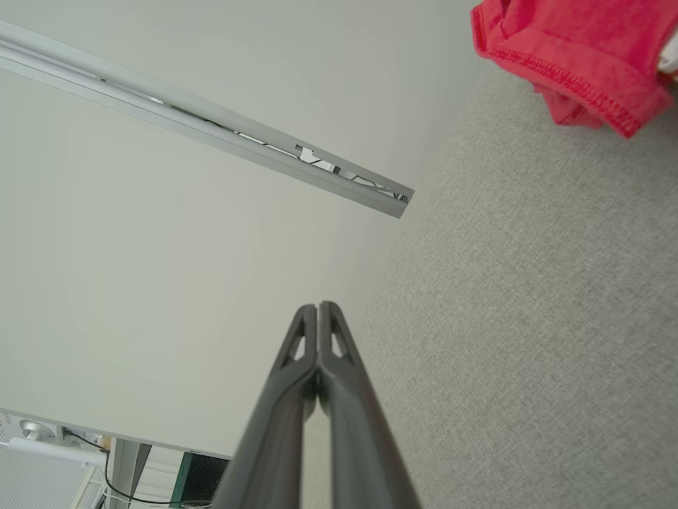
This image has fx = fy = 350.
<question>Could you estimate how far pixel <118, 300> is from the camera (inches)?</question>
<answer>31.9 inches</answer>
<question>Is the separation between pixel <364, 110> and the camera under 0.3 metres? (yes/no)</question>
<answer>No</answer>
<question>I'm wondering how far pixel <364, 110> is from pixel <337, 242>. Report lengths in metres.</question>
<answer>0.270 metres</answer>
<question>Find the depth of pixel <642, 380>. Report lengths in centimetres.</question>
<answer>14.0 centimetres</answer>
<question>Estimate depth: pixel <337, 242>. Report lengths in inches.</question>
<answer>31.0 inches</answer>
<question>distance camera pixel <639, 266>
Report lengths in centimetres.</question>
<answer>15.8 centimetres</answer>
